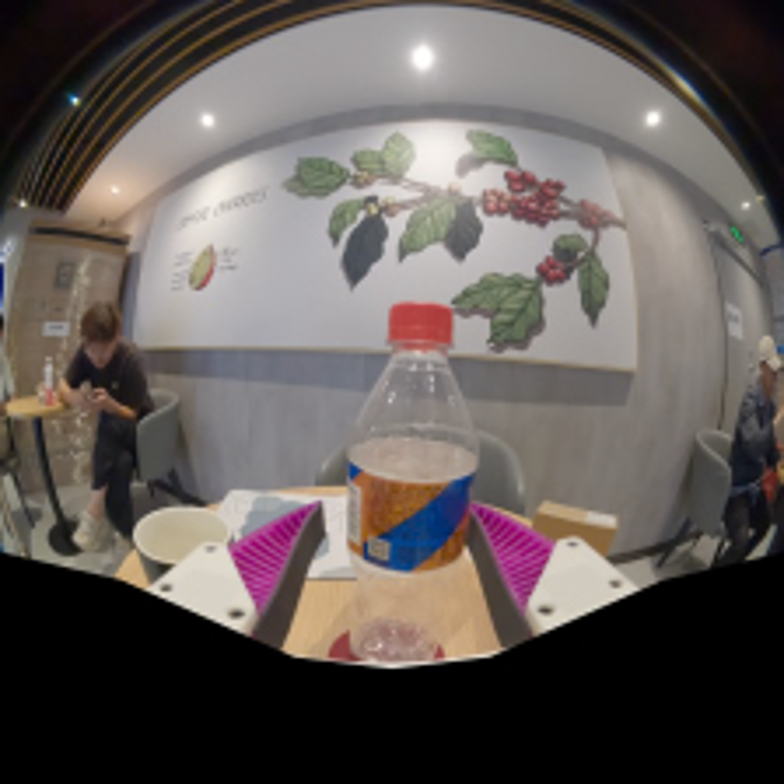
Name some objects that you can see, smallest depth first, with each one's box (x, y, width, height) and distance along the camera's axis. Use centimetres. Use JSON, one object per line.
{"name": "white paper cup", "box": [133, 508, 98, 73], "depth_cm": 16.8}
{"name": "round wooden table", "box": [116, 486, 384, 176], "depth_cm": 21.9}
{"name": "brown cardboard box", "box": [532, 500, 84, 56], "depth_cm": 23.6}
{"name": "white paper sheet", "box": [217, 490, 137, 88], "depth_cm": 36.9}
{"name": "gray chair", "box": [315, 430, 210, 84], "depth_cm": 89.7}
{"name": "coffee plant wall picture", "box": [284, 126, 342, 228], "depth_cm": 114.4}
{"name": "gray chair", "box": [136, 388, 46, 106], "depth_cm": 122.8}

